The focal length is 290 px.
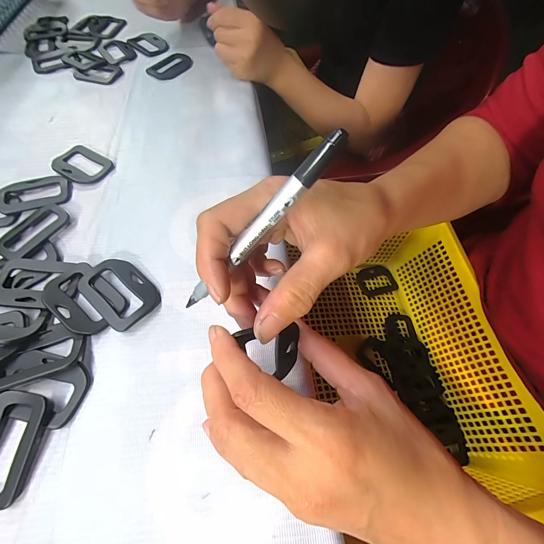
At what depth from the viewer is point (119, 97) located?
36.0 centimetres

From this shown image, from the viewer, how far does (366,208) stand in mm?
158

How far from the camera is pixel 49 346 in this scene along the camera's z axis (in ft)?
0.693

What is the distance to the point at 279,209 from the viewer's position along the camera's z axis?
13.9 centimetres

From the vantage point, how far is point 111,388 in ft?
0.656

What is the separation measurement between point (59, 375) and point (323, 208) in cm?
20.7

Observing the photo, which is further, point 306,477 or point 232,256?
point 232,256

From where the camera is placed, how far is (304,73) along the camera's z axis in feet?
1.325

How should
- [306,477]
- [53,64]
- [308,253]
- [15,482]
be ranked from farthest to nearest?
[53,64] → [15,482] → [308,253] → [306,477]

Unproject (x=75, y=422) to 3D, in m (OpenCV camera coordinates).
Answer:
(-0.128, 0.098, 0.190)

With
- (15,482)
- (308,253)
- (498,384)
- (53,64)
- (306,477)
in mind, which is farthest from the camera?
(53,64)

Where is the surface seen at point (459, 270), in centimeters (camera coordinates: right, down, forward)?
(21.8, -0.3, 34.7)

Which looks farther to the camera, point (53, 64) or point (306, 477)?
point (53, 64)

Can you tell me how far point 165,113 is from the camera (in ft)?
1.132

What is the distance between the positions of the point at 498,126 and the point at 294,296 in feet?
0.845

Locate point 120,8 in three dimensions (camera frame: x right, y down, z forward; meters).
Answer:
(-0.373, -0.650, 0.696)

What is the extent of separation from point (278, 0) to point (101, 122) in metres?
0.321

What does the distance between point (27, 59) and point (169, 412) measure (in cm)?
52.1

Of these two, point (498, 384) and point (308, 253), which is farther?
point (498, 384)

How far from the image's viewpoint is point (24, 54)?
0.403m

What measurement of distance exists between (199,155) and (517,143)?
29.4cm

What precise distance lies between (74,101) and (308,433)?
17.94 inches

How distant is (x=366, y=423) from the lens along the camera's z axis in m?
0.129
